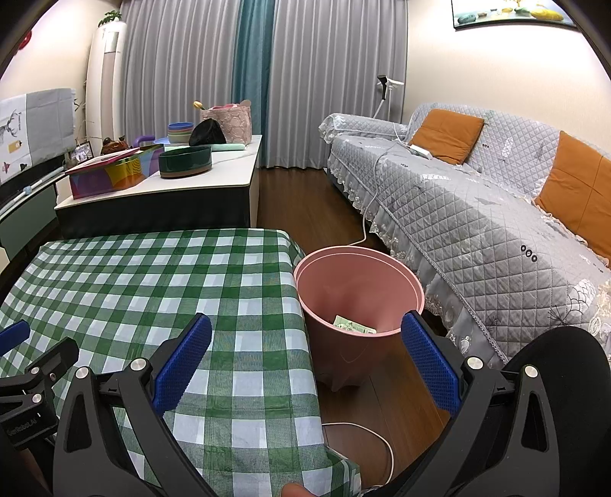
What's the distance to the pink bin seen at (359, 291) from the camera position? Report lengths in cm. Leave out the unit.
55.2

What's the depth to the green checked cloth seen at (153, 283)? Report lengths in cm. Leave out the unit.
32.3

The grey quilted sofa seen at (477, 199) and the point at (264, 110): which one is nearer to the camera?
grey quilted sofa seen at (477, 199)

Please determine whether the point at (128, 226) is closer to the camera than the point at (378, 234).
yes

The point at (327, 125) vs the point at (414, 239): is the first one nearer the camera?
no

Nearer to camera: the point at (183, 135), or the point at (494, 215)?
point at (494, 215)

